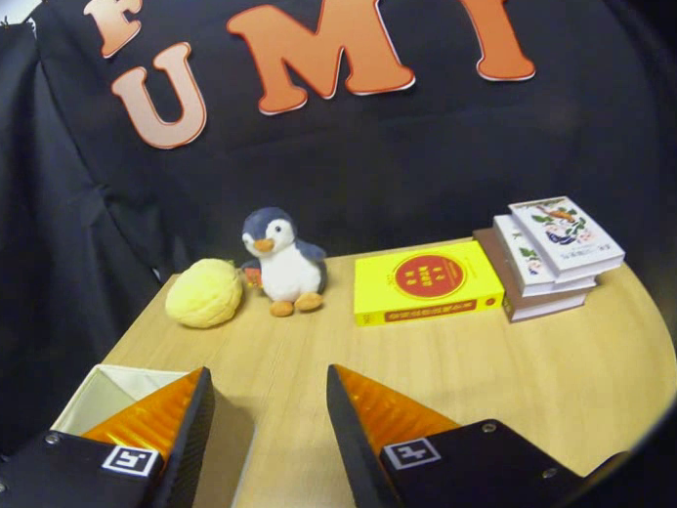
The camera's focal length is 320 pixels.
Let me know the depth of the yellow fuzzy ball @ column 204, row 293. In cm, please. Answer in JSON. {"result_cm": 57.4}
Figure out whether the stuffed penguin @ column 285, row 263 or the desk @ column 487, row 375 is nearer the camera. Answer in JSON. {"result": "desk"}
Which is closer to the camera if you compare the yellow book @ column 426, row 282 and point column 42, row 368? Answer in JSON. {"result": "yellow book @ column 426, row 282"}
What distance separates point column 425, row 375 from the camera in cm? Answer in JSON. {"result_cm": 43.8}
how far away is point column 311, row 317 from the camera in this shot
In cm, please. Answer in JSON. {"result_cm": 59.6}
